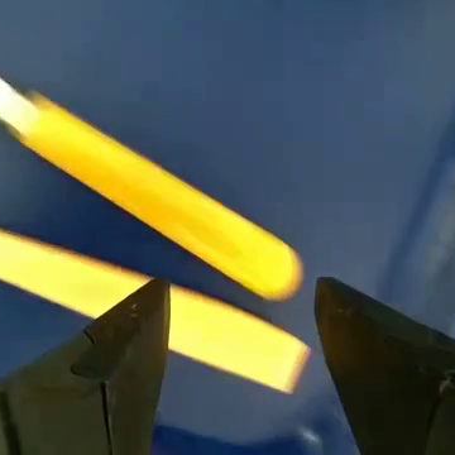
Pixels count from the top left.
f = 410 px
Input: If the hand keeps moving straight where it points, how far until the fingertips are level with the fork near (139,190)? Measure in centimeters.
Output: 2.6
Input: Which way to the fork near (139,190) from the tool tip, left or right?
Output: left
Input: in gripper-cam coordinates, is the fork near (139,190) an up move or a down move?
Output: up
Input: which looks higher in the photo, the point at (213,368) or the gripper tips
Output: the gripper tips
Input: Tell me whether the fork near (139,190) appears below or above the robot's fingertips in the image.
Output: above
